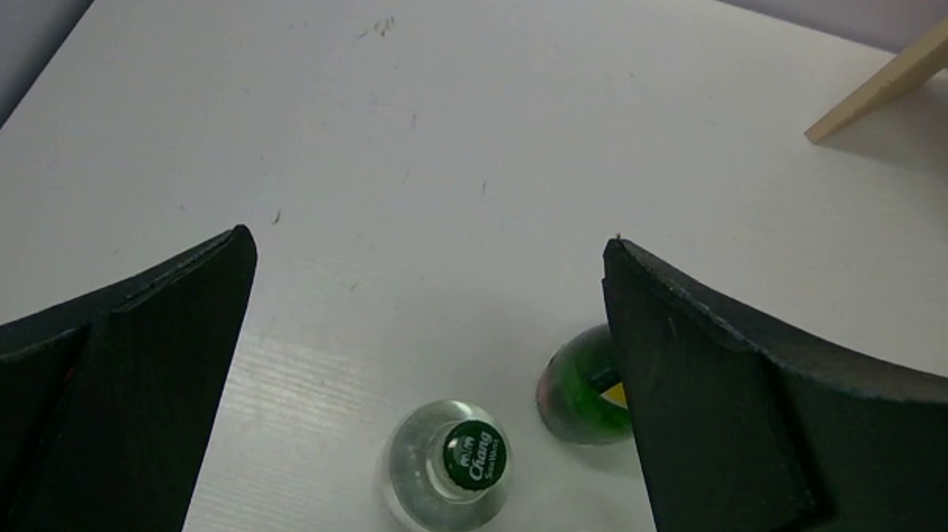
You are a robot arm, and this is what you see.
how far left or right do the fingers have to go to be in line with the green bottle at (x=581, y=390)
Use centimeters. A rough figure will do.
right by 8 centimeters
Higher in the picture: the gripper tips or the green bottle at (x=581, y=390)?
the gripper tips
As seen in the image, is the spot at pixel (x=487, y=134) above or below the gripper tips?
above
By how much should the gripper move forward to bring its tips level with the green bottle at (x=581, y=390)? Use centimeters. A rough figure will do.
approximately 5 centimeters
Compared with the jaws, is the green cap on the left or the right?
right
